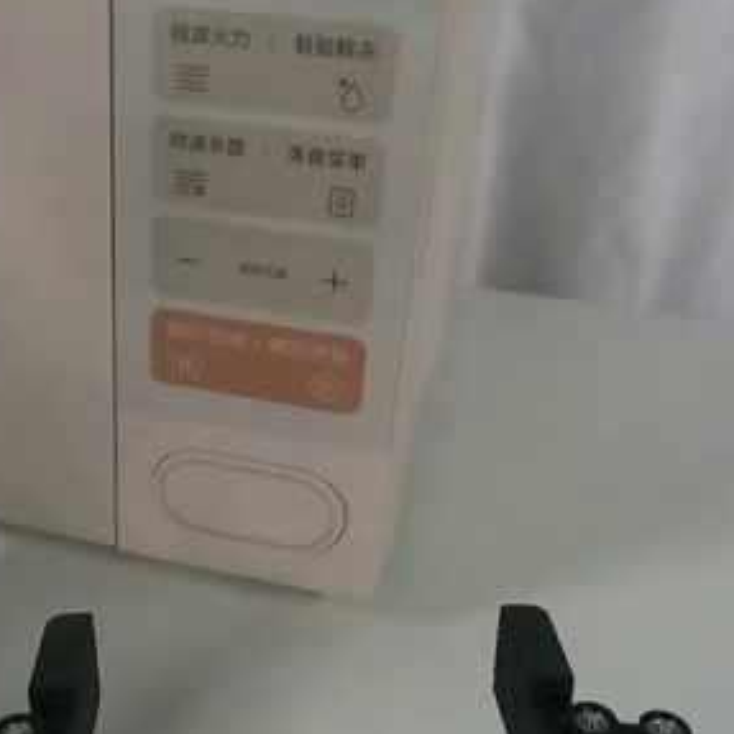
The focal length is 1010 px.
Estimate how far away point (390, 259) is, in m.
0.25
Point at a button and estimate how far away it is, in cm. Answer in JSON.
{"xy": [251, 505], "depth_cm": 29.1}
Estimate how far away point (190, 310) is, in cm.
26.9
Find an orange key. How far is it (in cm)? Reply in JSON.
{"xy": [262, 361], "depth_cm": 27.0}
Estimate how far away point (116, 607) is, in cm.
30.6
